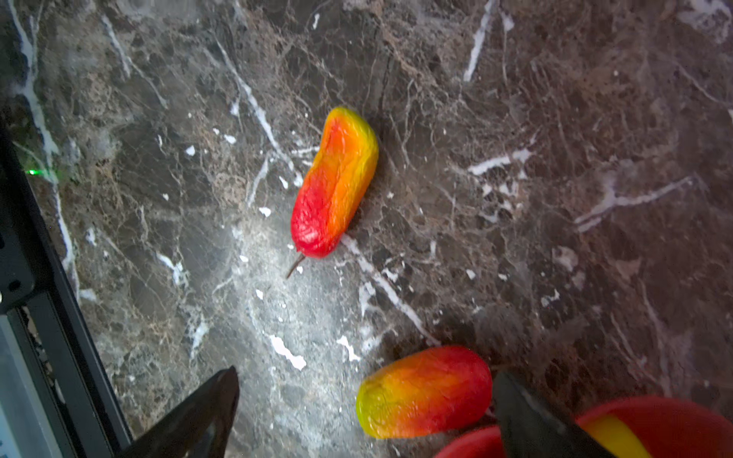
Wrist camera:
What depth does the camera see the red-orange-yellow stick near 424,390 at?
Approximately 0.141 m.
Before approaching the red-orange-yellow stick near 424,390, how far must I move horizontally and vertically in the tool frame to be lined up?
The gripper should go 0.033 m right and 0.047 m down.
